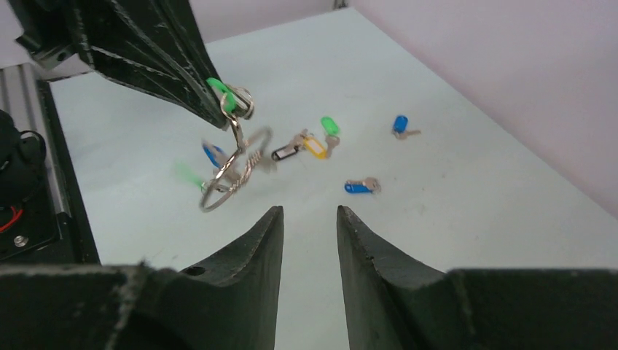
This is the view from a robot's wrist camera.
If the camera had to face the green key at [213, 82] squarely, which way would it rotate, left or right? -> left
Does dragging the green key at [213, 82] leftward take it away from the middle of the image? -> yes
Is it true that the green key at [213, 82] is closer to the camera than the yellow-tagged key at [314, 146]? -> yes
Adding atmospheric haze in post, where far objects fade toward gray, which of the yellow-tagged key at [314, 146] or the green key at [213, 82] would fade more toward gray? -> the yellow-tagged key
